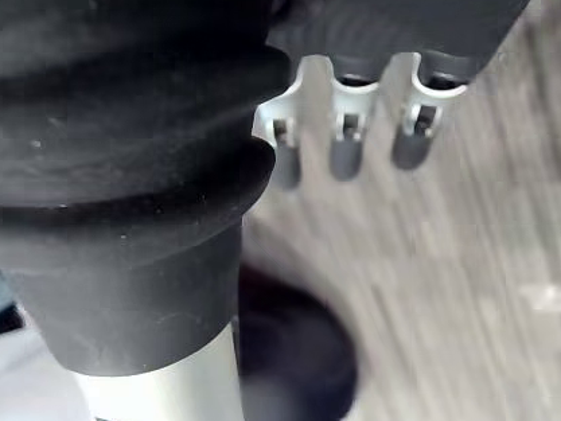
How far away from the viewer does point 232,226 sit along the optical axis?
0.07 meters

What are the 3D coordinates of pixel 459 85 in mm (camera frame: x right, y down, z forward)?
(42, -29, 94)

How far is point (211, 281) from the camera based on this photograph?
0.223ft

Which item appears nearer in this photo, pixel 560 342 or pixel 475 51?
pixel 475 51

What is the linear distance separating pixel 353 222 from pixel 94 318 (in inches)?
37.34

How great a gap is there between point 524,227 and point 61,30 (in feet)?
2.53

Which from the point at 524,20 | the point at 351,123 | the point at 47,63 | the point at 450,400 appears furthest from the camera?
the point at 450,400

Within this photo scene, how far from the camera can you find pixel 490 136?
0.65 m

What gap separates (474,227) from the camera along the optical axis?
74.6 cm

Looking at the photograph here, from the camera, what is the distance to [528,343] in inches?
30.11

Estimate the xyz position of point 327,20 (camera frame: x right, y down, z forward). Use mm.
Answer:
(8, -32, 70)

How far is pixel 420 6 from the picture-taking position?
65mm

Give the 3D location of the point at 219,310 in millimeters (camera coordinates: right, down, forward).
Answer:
(-11, 18, 73)

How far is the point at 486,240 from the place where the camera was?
2.425ft

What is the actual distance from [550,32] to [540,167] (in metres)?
0.20

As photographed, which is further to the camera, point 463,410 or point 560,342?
point 463,410

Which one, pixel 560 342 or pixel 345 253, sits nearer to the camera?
pixel 560 342

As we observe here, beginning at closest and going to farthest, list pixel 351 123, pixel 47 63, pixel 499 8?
pixel 47 63
pixel 499 8
pixel 351 123

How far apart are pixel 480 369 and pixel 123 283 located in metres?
1.01

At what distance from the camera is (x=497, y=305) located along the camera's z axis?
0.78 metres

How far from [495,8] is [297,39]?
0.03 m

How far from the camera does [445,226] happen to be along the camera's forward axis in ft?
2.61

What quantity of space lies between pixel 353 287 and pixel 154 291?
3.556 ft
